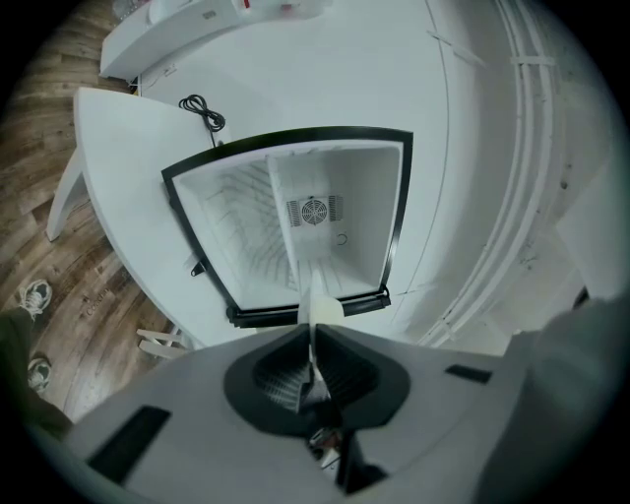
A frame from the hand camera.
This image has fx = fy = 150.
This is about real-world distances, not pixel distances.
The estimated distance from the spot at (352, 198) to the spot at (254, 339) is 18.7 inches.
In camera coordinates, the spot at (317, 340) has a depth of 4.0 inches.
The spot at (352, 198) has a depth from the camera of 18.2 inches.
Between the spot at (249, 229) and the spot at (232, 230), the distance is 3.1 inches.
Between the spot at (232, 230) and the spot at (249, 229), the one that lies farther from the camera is the spot at (249, 229).
